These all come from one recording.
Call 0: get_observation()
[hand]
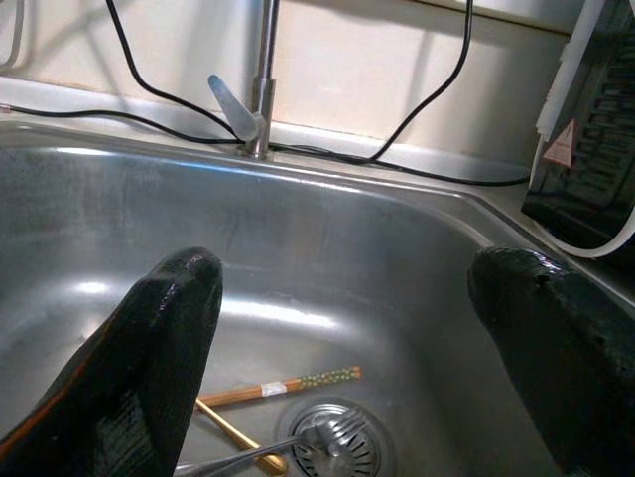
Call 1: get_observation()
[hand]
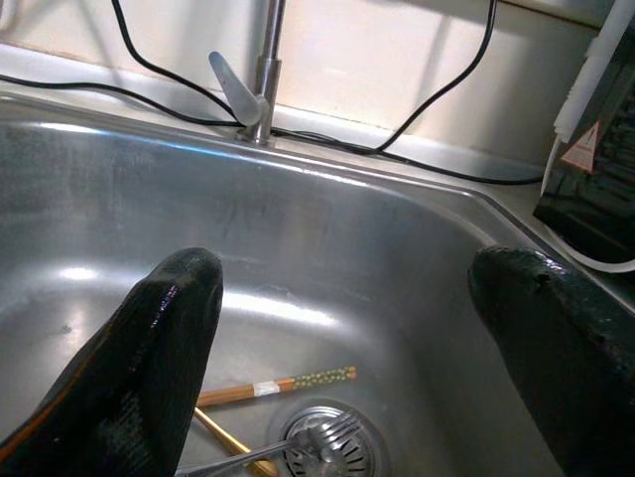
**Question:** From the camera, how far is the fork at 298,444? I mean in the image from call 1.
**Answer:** roughly 32.1 centimeters

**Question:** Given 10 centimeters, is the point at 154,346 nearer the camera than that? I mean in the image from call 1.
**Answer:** yep

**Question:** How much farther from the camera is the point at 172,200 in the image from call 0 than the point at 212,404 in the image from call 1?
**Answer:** 5.2 centimeters

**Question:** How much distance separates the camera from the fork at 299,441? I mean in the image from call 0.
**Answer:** roughly 33.4 centimeters

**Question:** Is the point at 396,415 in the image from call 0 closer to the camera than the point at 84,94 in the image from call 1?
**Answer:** yep

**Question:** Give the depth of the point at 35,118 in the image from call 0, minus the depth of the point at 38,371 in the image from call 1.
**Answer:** 10.4 centimeters

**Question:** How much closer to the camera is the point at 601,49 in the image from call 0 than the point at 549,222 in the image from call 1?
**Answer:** 6.5 centimeters

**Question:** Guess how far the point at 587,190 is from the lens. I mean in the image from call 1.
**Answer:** roughly 36.6 centimeters

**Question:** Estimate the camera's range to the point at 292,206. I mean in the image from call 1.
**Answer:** roughly 38.1 centimeters

